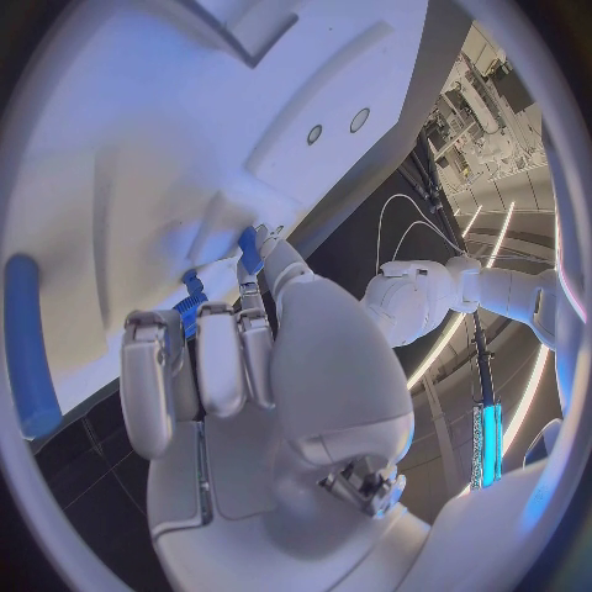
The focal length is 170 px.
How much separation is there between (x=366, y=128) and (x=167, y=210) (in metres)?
0.17

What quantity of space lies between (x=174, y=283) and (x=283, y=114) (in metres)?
0.12

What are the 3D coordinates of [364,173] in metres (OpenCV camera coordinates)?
(0.135, -0.179, 0.255)

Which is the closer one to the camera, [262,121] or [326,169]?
[262,121]

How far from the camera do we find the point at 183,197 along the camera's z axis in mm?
68

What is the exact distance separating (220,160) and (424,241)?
814mm

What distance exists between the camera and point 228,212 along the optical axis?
101 millimetres

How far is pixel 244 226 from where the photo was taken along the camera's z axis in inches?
4.99

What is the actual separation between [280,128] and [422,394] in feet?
10.58

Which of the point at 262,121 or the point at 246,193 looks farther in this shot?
the point at 246,193

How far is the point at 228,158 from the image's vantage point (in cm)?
7.1

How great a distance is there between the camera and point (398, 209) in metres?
0.55

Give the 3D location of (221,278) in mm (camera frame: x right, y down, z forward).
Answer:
(-82, -17, 189)

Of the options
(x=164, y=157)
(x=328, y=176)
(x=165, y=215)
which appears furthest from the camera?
(x=328, y=176)

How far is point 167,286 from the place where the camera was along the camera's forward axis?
0.11m

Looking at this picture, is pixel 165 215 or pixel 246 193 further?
pixel 246 193

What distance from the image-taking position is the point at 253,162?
82 mm

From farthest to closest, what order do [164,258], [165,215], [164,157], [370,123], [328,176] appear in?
[328,176]
[370,123]
[164,258]
[165,215]
[164,157]

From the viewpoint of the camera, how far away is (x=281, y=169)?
10.0 centimetres

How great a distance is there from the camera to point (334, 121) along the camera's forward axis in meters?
0.09

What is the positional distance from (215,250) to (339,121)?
0.396 ft

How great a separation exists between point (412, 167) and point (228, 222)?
0.77m

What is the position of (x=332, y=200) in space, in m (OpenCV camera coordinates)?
(0.073, -0.132, 0.265)
